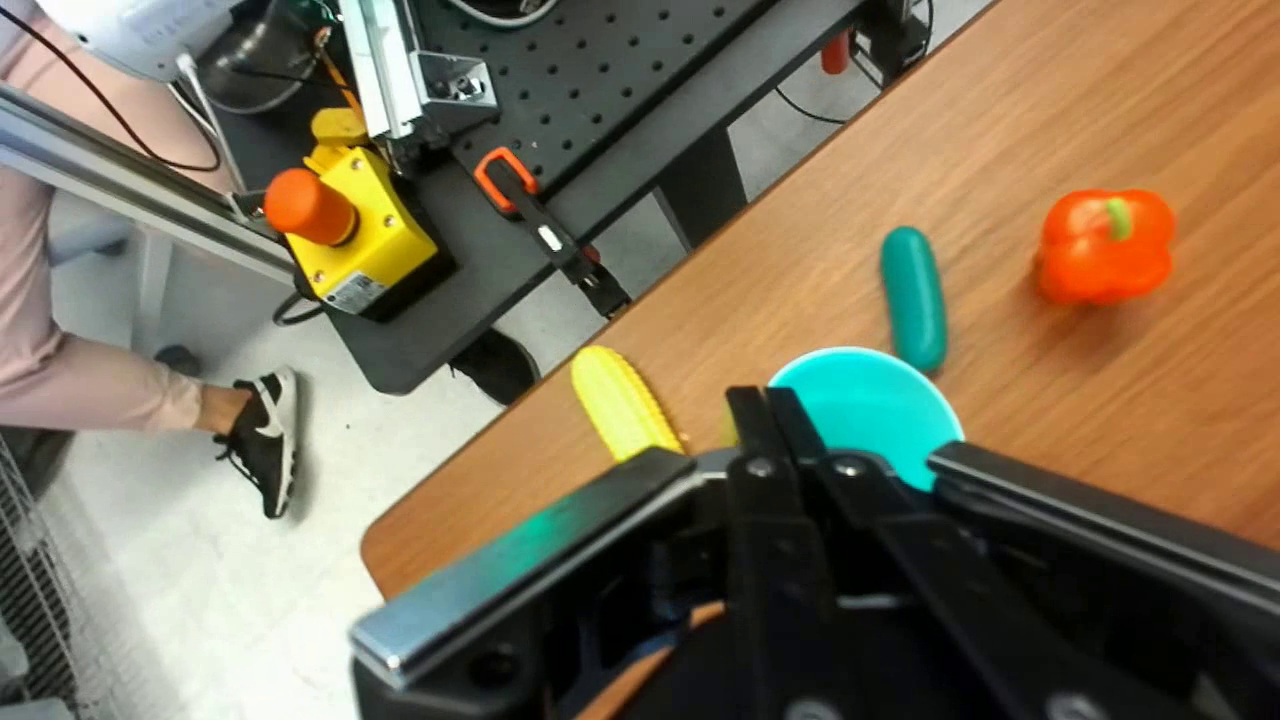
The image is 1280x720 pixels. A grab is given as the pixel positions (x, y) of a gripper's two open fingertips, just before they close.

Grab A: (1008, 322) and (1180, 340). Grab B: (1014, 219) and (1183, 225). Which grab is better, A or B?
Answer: B

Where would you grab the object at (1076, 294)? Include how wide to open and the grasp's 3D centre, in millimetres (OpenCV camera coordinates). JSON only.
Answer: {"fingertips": [[1012, 256], [1184, 257]], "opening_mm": 66, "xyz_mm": [198, -46, 320]}

